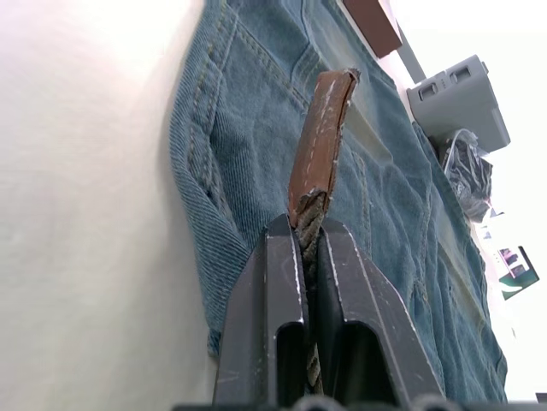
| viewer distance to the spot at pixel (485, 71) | 48.5 cm. |
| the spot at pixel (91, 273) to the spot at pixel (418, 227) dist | 26.5 cm. |
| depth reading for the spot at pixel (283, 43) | 21.0 cm. |
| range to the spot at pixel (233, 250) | 11.1 cm. |
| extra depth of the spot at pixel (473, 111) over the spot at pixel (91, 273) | 44.1 cm. |
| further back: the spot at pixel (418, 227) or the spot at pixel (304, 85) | The spot at pixel (418, 227). |
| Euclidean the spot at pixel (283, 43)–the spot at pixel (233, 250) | 15.4 cm. |
